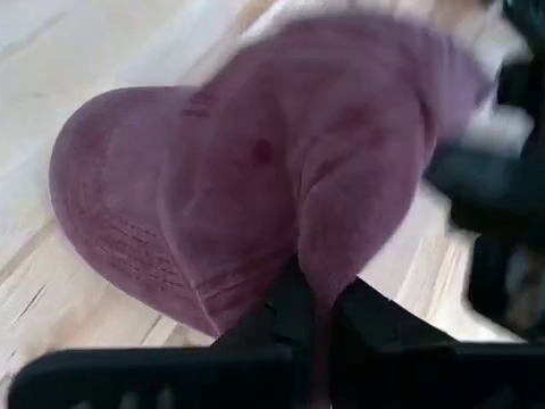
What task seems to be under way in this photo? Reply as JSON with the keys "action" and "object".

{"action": "gripping and handling", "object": "purple cap"}

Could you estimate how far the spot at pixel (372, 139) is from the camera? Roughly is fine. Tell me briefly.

The depth of the spot at pixel (372, 139) is 4 in.

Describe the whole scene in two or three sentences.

A dusky purple baseball cap fills the middle of the view, with its rounded brim pointing to the left, above a pale wooden surface. Black gripper parts reach in from the bottom edge and seem to be pinching the fabric. More dark, blurry equipment is visible on the right side.

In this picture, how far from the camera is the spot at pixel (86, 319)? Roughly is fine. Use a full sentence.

Judging by eye, the spot at pixel (86, 319) is 8 in from the camera.

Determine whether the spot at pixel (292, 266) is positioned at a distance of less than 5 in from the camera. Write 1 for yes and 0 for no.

1

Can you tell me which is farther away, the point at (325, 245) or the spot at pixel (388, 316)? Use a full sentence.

In terms of distance to the camera, between the point at (325, 245) and the spot at pixel (388, 316) the larger belongs to the point at (325, 245).

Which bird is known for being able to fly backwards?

The hummingbird

